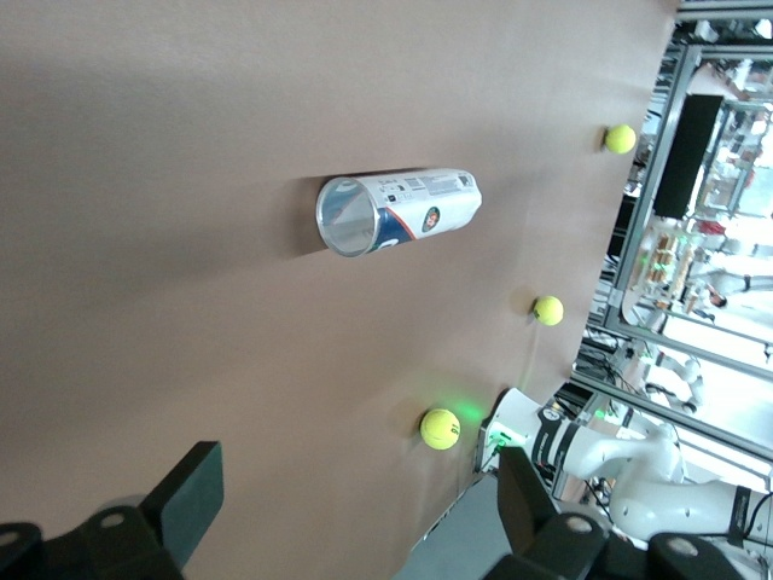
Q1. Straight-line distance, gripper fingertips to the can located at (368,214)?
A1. 29.1 centimetres

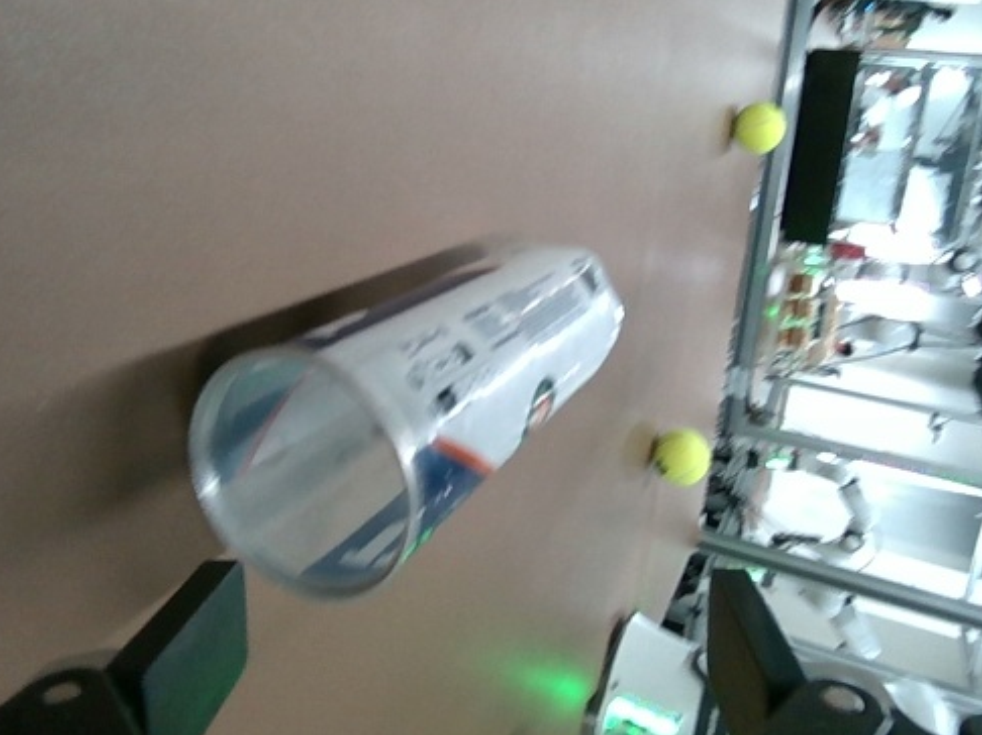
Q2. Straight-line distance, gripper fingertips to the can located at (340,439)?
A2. 9.4 centimetres

